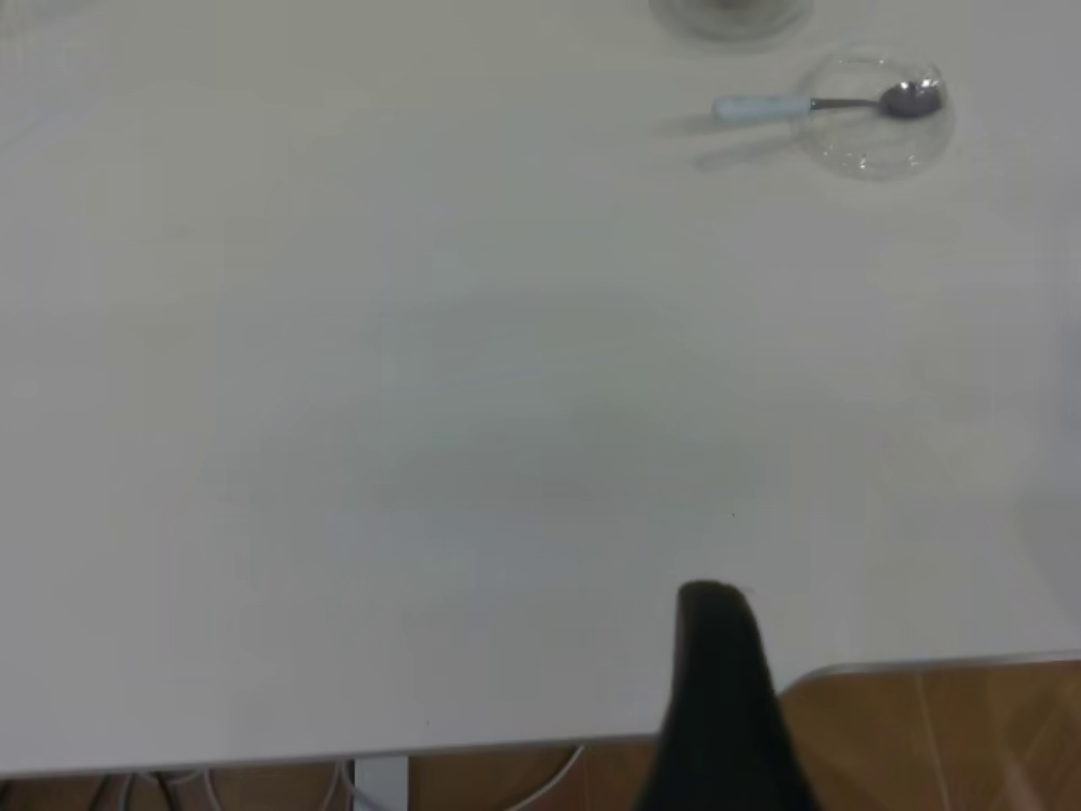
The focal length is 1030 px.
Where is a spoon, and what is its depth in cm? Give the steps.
Pixel: (909, 100)
Edge pixels: (713, 116), (940, 97)
Span in the image = √((940 - 713)² + (116 - 97)²) = 228 px
Physical span ≈ 12.8 cm
Depth = focal length × physical span / span in the image = 1030 × 12.8 / 228 = 57.8 cm
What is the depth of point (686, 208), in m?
0.56
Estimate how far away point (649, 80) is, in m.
0.60
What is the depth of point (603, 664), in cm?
46.0
